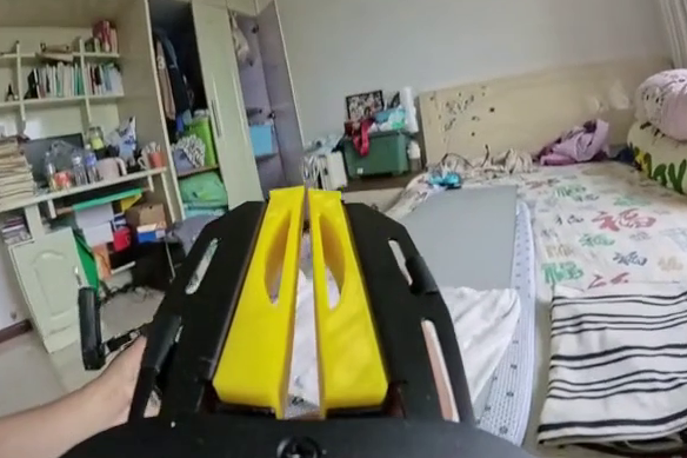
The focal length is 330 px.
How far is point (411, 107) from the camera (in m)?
3.247
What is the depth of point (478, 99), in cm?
287.3
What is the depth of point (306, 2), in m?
3.676
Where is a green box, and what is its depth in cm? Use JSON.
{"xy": [387, 153], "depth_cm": 336.5}
